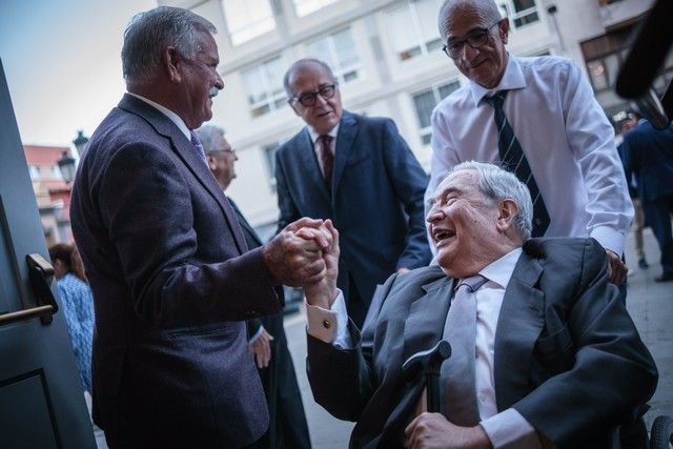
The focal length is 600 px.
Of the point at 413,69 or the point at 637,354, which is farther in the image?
the point at 413,69

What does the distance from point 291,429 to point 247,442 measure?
4.40ft

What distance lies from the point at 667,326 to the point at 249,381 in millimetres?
3275

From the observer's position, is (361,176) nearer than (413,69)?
Yes

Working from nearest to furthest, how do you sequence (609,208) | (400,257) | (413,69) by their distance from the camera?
(609,208)
(400,257)
(413,69)

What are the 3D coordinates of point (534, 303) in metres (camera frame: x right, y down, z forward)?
(0.52, 0.21, 1.57)

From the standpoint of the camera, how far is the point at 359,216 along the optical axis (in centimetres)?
279

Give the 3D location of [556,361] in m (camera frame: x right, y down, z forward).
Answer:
(0.56, 0.34, 1.50)

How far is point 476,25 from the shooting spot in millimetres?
2127

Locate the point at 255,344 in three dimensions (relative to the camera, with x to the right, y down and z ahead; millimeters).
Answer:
(-370, 545, 2705)

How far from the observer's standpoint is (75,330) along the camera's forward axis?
13.2ft

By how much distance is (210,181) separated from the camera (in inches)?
63.8

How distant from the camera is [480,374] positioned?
5.09 feet

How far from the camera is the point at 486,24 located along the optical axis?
6.98ft

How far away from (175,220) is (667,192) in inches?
212

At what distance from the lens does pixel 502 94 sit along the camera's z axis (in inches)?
88.0

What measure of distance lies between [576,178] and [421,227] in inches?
28.2

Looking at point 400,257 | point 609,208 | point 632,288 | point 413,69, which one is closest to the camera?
point 609,208

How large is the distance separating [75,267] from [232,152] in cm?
172

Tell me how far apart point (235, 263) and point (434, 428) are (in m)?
0.61

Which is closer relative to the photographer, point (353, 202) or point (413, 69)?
point (353, 202)

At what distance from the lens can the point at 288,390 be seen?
9.38ft

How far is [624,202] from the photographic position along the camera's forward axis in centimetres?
197
